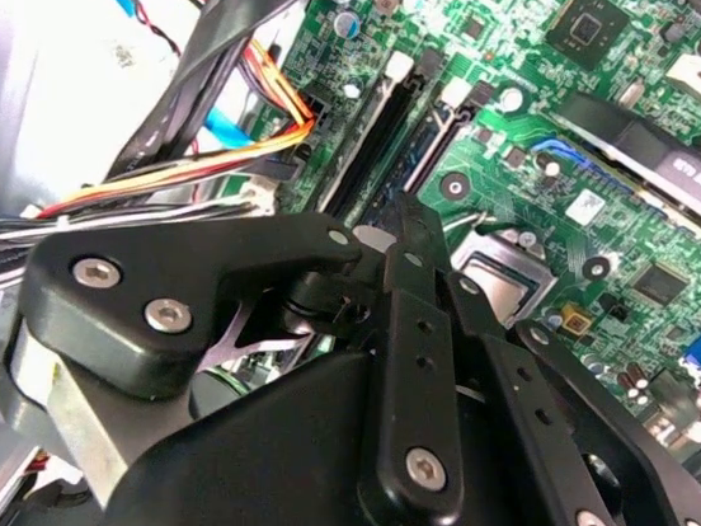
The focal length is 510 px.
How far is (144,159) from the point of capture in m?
0.148

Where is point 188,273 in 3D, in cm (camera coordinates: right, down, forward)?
(-2.7, 0.2, 8.6)

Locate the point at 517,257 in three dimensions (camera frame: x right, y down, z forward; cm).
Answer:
(7.0, -0.2, 20.8)

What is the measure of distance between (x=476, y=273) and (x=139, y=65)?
0.145 meters

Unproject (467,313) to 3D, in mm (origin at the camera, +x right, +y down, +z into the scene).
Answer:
(28, 12, 119)

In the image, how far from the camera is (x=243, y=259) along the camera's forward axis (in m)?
0.096

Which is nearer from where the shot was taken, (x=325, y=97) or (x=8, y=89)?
(x=325, y=97)

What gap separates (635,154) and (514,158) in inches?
2.77

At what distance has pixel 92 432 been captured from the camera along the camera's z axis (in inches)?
2.75

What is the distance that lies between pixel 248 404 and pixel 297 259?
4.0cm

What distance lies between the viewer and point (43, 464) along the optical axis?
0.647ft

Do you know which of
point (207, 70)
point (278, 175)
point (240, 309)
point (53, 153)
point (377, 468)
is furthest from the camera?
point (53, 153)

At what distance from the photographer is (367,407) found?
7.8 centimetres

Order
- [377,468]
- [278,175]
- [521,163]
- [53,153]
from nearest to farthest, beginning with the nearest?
[377,468]
[278,175]
[521,163]
[53,153]

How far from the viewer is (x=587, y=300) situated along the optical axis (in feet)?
0.732

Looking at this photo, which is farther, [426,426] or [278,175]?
[278,175]

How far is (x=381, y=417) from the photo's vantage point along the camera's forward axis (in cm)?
7.1

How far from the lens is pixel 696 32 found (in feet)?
0.550

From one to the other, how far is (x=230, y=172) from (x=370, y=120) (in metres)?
0.054

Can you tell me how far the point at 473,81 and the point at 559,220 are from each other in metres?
0.069

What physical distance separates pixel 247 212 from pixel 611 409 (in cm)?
12.9

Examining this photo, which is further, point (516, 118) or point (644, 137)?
point (516, 118)

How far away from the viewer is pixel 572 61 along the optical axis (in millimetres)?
176
